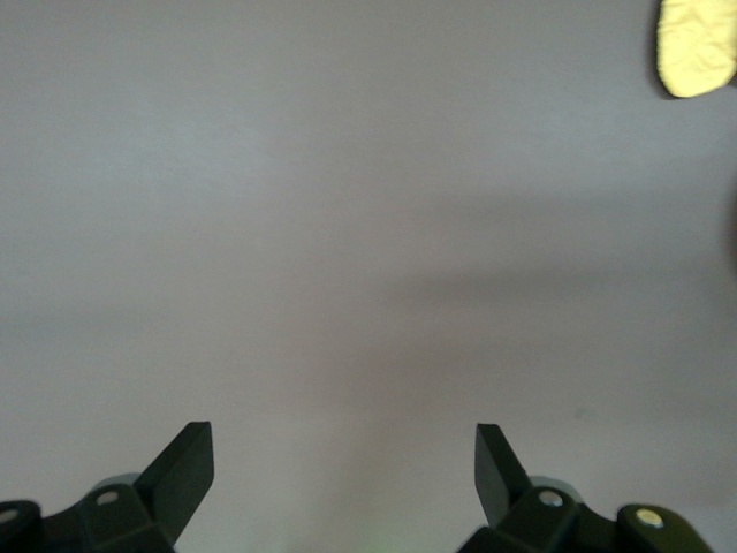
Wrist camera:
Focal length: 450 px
**Tell me how far into the scene the spot at pixel (613, 43) sits, measured from the camera.**
51.7 cm

**Tell me how far into the scene the spot at pixel (513, 145) sits, measured from the camera.**
53.8 cm

**Tell me how far into the scene the spot at pixel (458, 333) sits, measured from the camera.**
59.0 cm

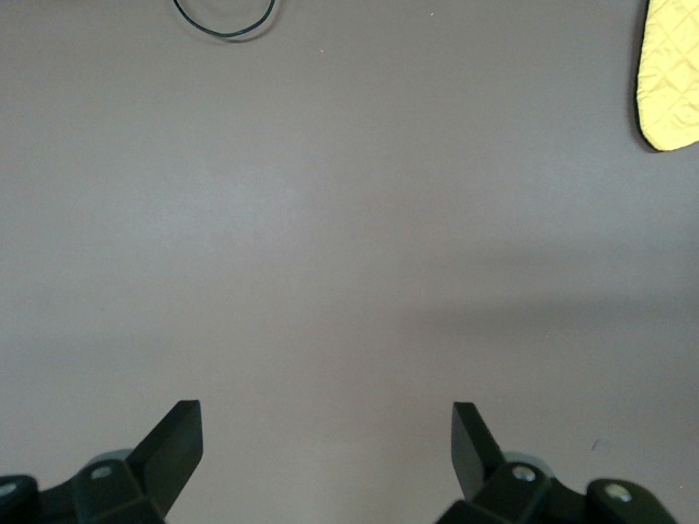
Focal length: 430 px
**Tell me how far into the scene the spot at pixel (517, 447) sits, measured from the camera.**
61.6 cm

**Tell me how far into the scene the spot at pixel (320, 192) sits, measured from the camera.**
59.9 cm

**Tell me how far into the scene the spot at pixel (575, 239) sits, measured from the camera.**
58.8 cm

